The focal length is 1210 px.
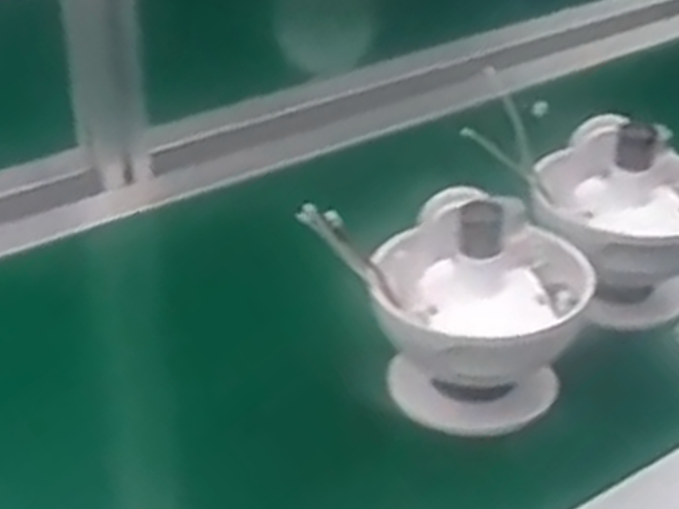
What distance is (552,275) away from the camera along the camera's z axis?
2.167 ft

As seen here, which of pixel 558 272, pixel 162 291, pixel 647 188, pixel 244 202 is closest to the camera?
pixel 558 272

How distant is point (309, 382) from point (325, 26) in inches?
23.65

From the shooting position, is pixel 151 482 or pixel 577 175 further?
pixel 151 482

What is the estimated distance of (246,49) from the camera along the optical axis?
1.451 meters

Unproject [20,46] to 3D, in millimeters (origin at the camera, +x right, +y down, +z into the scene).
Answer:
(-324, -211, 1233)

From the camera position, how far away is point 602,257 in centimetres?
70.9

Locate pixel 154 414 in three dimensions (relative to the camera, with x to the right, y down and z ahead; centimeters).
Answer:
(-16.1, 13.9, 104.8)

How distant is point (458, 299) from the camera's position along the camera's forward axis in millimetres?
648

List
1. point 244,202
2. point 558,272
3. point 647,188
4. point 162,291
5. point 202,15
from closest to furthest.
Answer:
point 558,272
point 647,188
point 244,202
point 162,291
point 202,15

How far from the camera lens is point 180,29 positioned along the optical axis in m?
1.444

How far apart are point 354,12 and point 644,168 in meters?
0.730

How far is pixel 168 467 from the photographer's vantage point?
3.493ft

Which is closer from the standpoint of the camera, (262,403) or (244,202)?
(244,202)

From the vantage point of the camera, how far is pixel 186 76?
1489 mm

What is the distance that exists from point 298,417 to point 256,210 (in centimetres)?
18.5

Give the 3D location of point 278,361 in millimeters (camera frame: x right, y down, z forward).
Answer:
(-48, 84, 956)

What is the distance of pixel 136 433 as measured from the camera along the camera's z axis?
1.065 meters

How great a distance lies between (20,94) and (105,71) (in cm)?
42.0

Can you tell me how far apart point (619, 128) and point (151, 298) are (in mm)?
429

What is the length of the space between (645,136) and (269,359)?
0.368 meters

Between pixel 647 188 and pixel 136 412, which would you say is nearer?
pixel 647 188

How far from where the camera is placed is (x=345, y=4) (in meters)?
1.396
